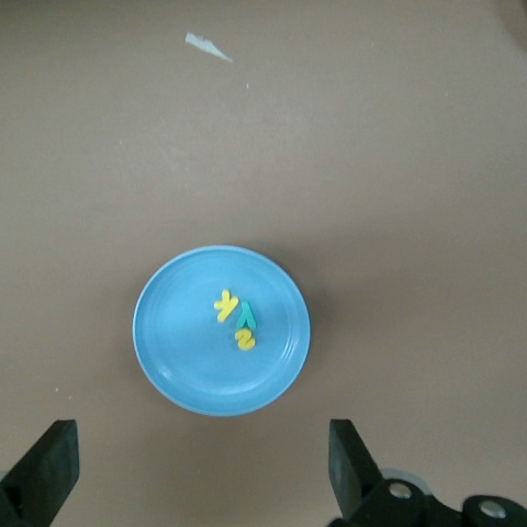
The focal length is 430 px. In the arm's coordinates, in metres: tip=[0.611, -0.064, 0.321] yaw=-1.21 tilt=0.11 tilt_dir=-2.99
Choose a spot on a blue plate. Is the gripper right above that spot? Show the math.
Blue plate: pixel (174, 351)
Spot straight below the gripper: (229, 268)
Offset right in the image ~ -0.066 m
Offset up in the image ~ -0.098 m
Image right, in the arm's axes = (cos(yaw), sin(yaw)) = (cos(-1.21), sin(-1.21)) = (0.353, -0.936)
Image up, in the arm's axes = (-sin(yaw), cos(yaw)) = (0.936, 0.353)
Move = offset right * image right + offset up * image up = -0.066 * (0.353, -0.936) + (-0.098) * (0.936, 0.353) = (-0.115, 0.027) m
Goal = tip + move = (0.611, -0.064) + (-0.115, 0.027) = (0.496, -0.037) m
Distance to move = sqrt((-0.115)**2 + 0.027**2) = 0.118 m
Lined up (within 0.02 m)? 0.118 >= 0.02, so no
